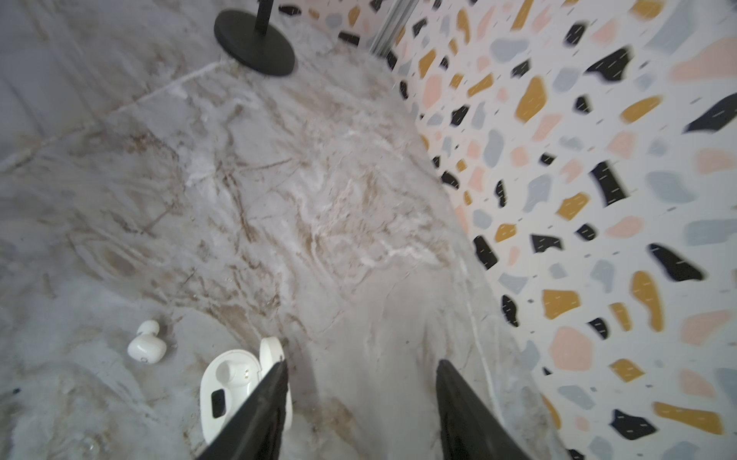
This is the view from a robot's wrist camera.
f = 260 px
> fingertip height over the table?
~158 mm
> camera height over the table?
~250 mm
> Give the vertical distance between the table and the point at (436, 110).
~42 mm
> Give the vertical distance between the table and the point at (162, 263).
~0 mm
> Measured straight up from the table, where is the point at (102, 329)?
~0 mm
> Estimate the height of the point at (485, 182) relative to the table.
~59 mm
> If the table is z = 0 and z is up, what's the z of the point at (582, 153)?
~192 mm
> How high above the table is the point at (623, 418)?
~72 mm
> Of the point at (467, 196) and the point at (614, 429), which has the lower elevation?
the point at (467, 196)
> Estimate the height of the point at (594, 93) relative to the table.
~238 mm
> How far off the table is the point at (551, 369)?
~16 mm
